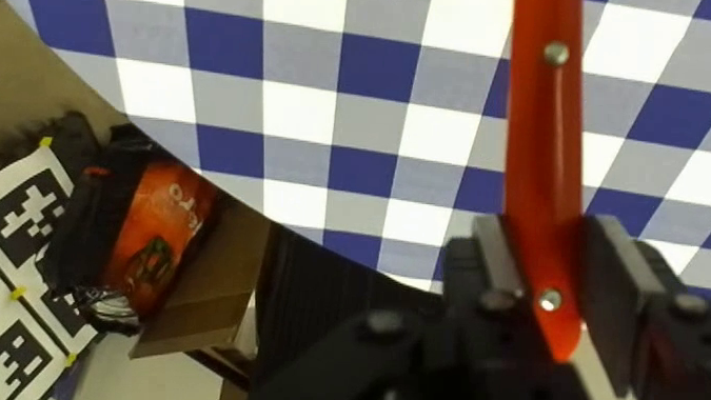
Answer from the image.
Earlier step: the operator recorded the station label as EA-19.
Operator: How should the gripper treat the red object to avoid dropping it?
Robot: Maintain a firm, steady grip
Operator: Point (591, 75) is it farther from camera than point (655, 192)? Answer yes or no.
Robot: no
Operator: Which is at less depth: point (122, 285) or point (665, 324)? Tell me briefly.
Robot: Looks like point (665, 324).
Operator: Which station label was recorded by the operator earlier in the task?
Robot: EA-19
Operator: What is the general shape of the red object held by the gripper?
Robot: Long and narrow
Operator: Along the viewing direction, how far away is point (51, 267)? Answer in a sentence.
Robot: It's roughly 64.0 in from the lens.
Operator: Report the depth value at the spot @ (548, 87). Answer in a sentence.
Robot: That's 6.2 in.
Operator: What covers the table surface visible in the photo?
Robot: A blue and white checked cloth
